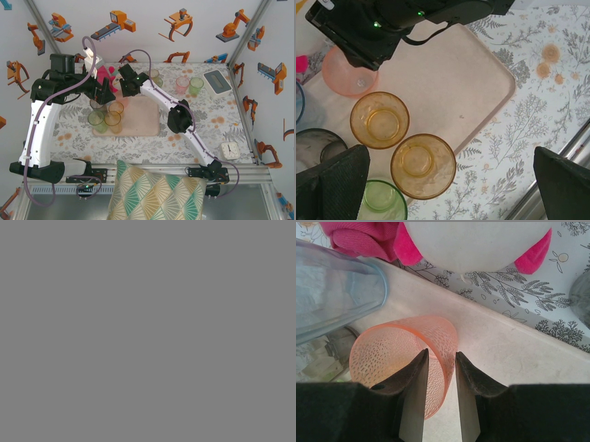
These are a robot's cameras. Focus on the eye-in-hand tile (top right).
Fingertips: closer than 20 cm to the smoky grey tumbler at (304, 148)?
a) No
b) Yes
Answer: a
